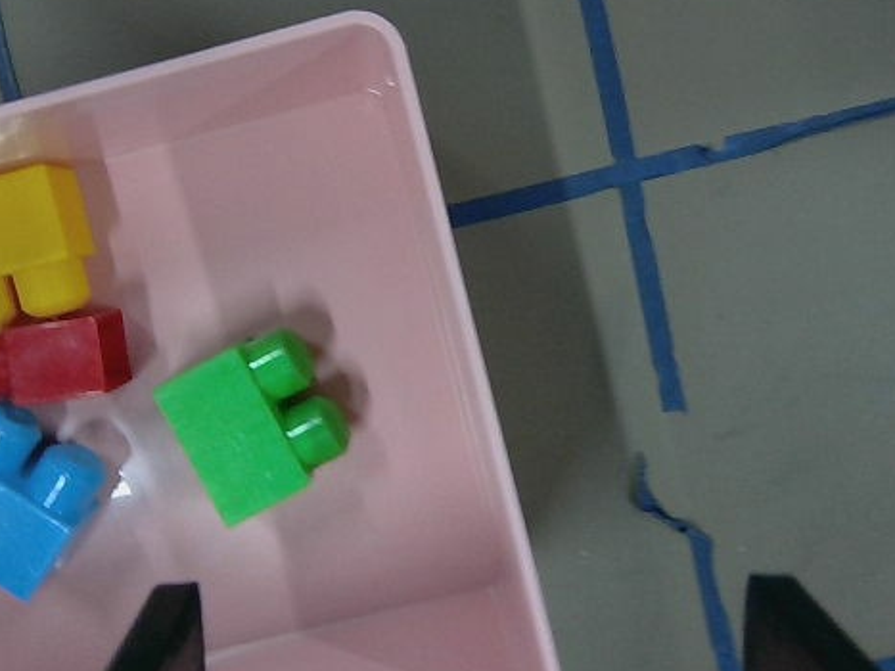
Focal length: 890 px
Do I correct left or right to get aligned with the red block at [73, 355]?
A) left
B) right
A

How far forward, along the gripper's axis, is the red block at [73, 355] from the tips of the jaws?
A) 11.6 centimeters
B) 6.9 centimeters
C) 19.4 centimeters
C

